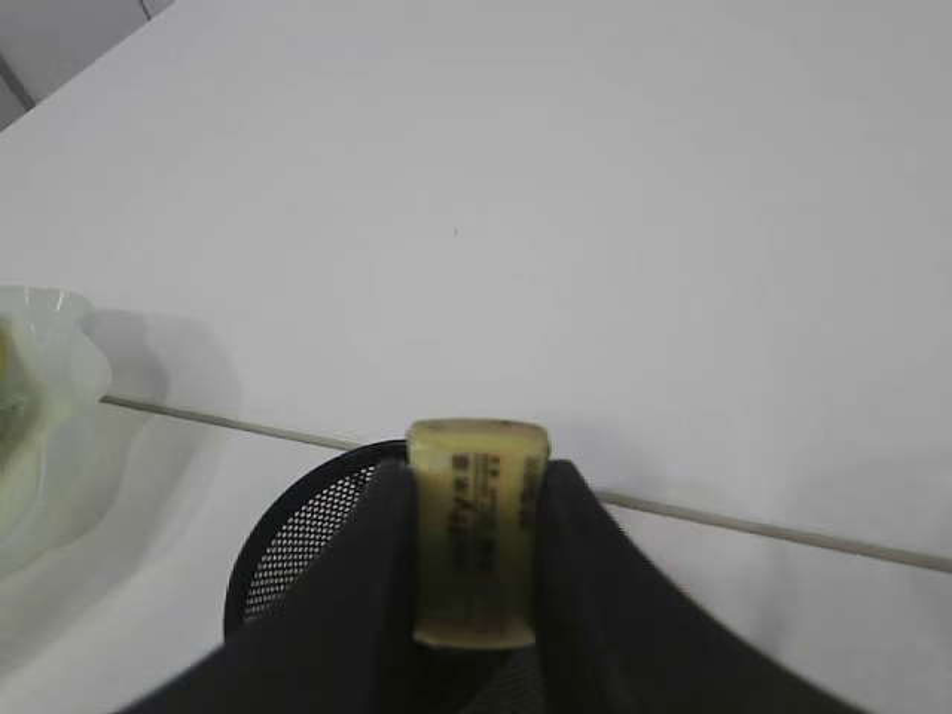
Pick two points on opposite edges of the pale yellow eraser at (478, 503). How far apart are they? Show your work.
Physical size ≈ 3.3 cm
Endpoints: (478, 420), (478, 647)
Size in pixels = 647 - 420 = 227 px
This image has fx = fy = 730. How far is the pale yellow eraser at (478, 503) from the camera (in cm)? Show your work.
Distance = focal length * physical size / size in pixels = 730 * 3.3 / 227 = 10.6 cm
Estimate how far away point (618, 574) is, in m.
0.083
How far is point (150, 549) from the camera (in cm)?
33.8
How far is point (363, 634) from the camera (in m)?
0.072
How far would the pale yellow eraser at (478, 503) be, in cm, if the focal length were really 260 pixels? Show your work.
Distance = focal length * physical size / size in pixels = 260 * 3.3 / 227 = 3.8 cm
